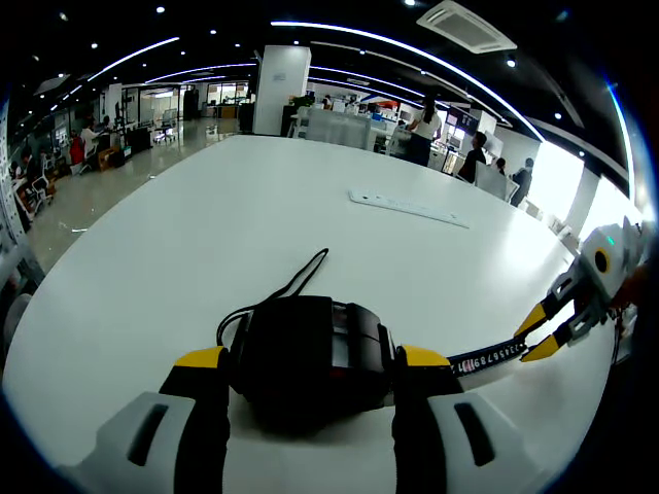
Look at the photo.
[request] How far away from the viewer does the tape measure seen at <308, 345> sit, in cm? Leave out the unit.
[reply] 7.6
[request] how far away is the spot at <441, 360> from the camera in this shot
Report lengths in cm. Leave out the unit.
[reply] 7.8
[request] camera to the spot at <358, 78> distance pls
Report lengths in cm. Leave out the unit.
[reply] 485.2
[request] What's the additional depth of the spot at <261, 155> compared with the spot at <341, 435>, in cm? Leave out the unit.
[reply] 44.9
